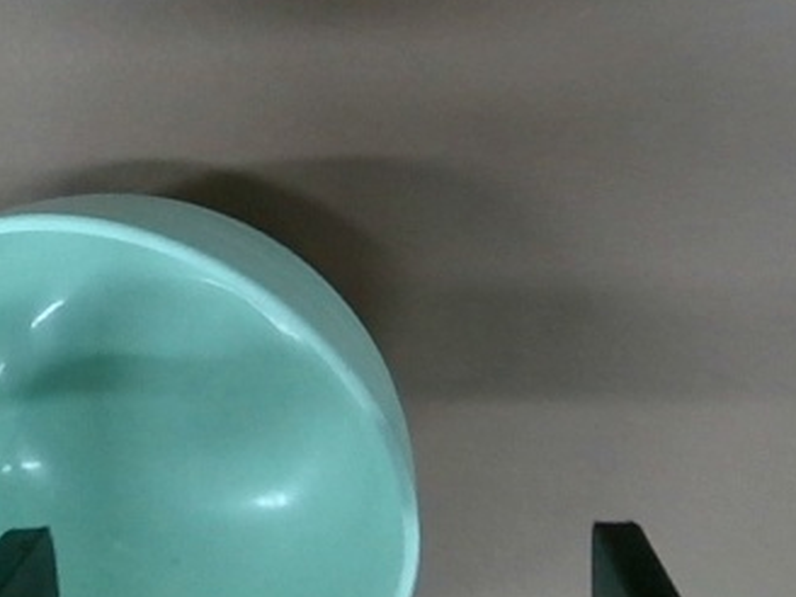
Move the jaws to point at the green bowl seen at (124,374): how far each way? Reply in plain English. Move the gripper 58 millimeters left and 4 millimeters up.
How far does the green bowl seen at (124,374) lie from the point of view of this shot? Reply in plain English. 250 millimeters.
